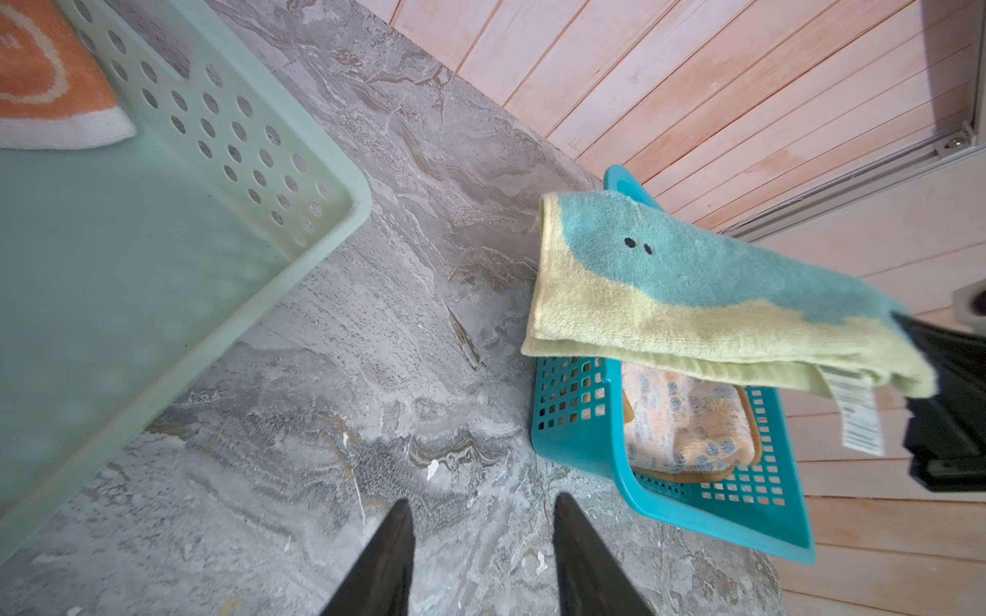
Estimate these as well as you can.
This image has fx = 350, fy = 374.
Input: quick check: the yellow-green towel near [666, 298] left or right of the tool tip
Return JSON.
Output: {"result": "right"}
